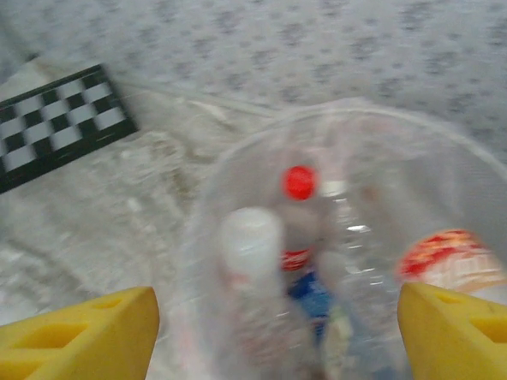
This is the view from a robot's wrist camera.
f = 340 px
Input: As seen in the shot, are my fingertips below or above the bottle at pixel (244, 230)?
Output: Below.
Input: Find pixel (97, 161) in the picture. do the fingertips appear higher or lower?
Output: Lower.
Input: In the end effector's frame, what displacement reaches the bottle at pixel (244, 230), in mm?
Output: 25 to the left / 86 down / 158 forward
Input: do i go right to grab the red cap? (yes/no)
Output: Yes.
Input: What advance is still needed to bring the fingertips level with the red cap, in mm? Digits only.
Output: 202
